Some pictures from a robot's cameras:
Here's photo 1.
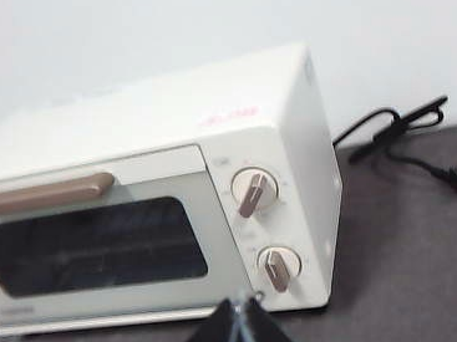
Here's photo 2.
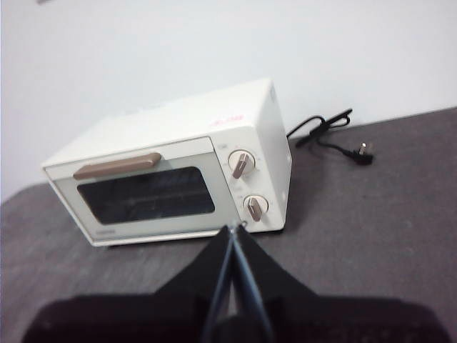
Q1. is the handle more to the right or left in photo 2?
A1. left

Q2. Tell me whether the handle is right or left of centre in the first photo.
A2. left

